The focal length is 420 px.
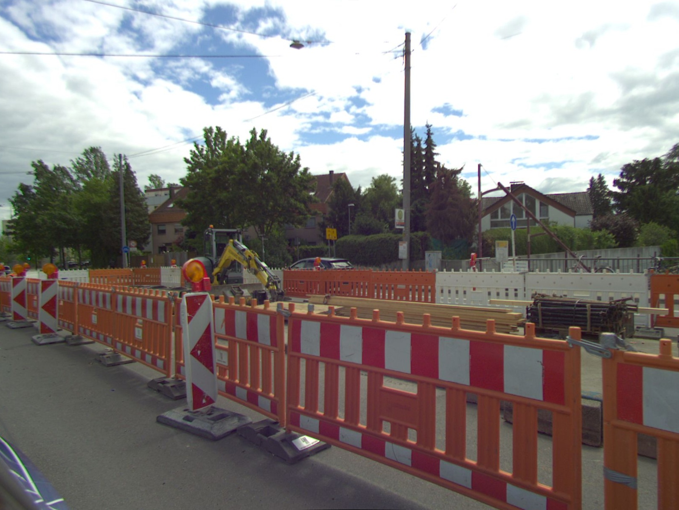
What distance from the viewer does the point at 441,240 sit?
2302cm

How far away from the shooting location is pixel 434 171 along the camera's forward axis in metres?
28.0

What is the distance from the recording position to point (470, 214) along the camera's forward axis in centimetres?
2183

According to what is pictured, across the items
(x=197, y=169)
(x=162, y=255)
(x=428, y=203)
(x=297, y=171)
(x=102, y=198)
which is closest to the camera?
(x=428, y=203)

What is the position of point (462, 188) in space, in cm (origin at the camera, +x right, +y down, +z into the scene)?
(672, -353, 2277)

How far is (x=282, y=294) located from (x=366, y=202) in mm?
37738

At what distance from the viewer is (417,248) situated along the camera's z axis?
21.0 meters

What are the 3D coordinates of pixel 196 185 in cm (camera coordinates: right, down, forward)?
(-1077, -510, 3250)

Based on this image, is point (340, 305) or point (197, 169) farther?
point (197, 169)

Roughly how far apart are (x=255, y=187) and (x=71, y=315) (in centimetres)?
2147

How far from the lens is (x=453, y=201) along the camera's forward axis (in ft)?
71.7

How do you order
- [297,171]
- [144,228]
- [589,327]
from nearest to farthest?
[589,327] → [297,171] → [144,228]

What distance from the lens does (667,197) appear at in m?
51.9

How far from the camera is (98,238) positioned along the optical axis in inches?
2146

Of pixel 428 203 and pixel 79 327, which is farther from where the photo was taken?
pixel 428 203

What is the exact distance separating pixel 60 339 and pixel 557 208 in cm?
3895

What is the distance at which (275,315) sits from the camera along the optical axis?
844cm

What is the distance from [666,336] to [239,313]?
8308 millimetres

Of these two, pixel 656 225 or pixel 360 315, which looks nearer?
pixel 360 315

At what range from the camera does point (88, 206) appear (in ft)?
183

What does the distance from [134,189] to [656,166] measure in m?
70.2

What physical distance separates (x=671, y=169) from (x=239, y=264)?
65154 millimetres

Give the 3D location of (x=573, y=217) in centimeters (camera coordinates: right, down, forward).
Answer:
(2097, -326, 3714)
